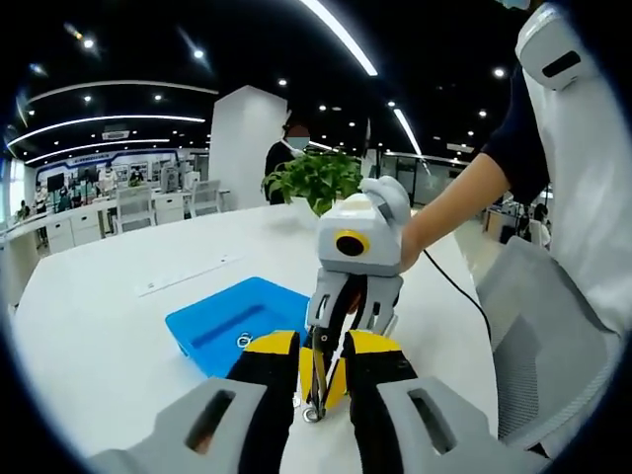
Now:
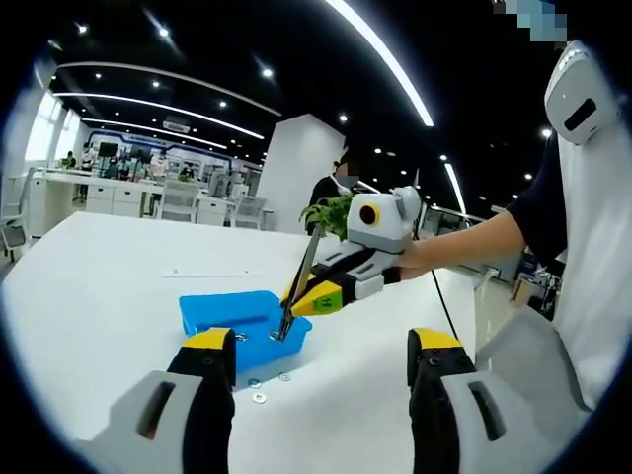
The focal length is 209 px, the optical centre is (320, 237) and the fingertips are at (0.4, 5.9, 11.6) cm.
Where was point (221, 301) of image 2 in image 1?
[210, 305]
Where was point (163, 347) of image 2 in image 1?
[163, 375]
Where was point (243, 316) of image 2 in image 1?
[236, 314]
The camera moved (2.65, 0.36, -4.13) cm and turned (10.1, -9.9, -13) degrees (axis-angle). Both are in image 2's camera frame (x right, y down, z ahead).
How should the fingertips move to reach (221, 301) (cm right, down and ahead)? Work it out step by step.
Same point in image 1: (210, 305)
Lens distortion: too large to triangulate
Estimated depth ≈ 29.3 cm
Right of the camera ≈ -15.6 cm
Down from the camera ≈ 10.1 cm
Offset = (right, down, depth) - fingertips = (-15.6, 10.1, 29.3) - (0.4, 5.9, 11.6) = (-16.0, 4.2, 17.7) cm
Between the fingers? no
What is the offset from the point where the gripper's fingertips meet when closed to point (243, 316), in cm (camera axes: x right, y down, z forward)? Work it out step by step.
Same point in image 1: (236, 314)
Lens distortion: too large to triangulate
Estimated depth ≈ 32.4 cm
Right of the camera ≈ -13.2 cm
Down from the camera ≈ 13.6 cm
Offset = (right, down, depth) - fingertips = (-13.2, 13.6, 32.4) - (0.4, 5.9, 11.6) = (-13.6, 7.7, 20.8) cm
Between the fingers? no
